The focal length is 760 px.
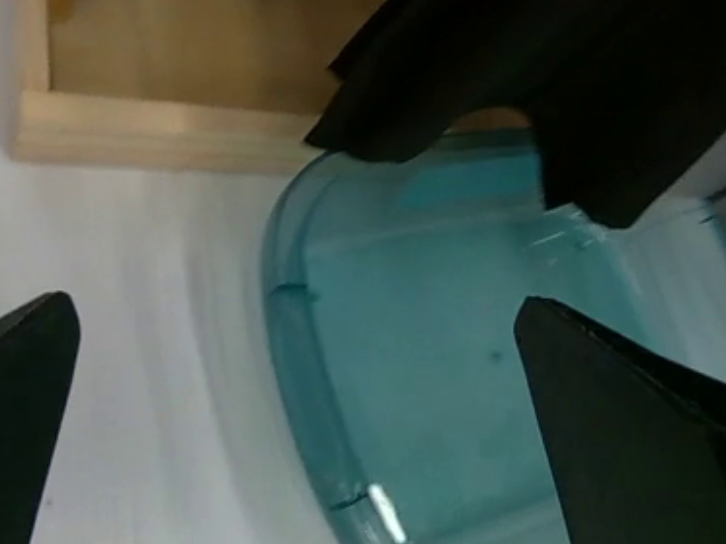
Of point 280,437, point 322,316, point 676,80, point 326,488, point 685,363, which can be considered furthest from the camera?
point 685,363

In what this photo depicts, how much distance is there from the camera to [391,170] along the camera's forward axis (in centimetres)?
45.1

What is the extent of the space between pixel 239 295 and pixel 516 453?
0.20 m

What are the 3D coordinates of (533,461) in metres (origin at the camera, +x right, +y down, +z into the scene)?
(0.108, 0.120, 0.501)

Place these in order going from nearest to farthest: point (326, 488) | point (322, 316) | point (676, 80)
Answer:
1. point (676, 80)
2. point (326, 488)
3. point (322, 316)

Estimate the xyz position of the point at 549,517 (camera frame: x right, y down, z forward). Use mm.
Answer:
(111, 147, 476)

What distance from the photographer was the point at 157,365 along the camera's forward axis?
15.84 inches

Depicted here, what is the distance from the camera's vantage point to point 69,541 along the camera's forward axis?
356 millimetres

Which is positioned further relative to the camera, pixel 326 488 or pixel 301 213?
pixel 301 213

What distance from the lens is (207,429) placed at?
0.41 meters

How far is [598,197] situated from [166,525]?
0.27 meters

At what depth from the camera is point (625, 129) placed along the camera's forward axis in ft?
1.13

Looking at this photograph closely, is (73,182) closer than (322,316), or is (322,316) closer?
(73,182)

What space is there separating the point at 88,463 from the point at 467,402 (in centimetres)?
23.4

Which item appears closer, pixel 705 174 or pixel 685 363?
pixel 705 174

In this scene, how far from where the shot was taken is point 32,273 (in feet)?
1.26

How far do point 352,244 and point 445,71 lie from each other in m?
0.21

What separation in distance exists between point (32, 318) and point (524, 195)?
46.8 centimetres

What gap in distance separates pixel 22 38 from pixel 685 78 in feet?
1.03

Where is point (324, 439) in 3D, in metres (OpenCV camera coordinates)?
(-0.018, 0.076, 0.353)

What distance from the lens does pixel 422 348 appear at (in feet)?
1.61

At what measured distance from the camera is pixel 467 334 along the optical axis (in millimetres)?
510

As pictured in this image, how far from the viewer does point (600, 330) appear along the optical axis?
124mm
